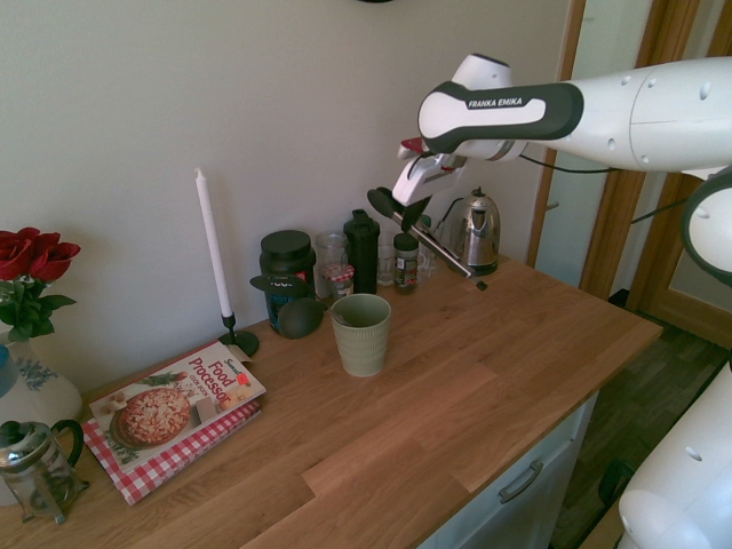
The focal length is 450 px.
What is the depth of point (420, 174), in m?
0.76
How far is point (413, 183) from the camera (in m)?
0.76
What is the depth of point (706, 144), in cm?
41.1
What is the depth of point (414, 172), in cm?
75.8
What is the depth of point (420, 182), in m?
0.77
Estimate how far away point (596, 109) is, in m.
0.49
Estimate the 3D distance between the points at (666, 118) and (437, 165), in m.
0.39
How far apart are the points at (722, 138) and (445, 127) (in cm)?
31.4
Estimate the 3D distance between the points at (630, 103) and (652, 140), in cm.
4.9
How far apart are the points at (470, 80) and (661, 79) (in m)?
0.32
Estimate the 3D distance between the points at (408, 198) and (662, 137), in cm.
40.4
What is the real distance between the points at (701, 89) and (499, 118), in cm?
20.8
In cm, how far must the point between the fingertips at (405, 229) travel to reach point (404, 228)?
1.0
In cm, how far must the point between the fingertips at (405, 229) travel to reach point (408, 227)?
2.1
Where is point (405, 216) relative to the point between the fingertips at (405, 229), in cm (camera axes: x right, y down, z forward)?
-0.2, -2.2, -2.7
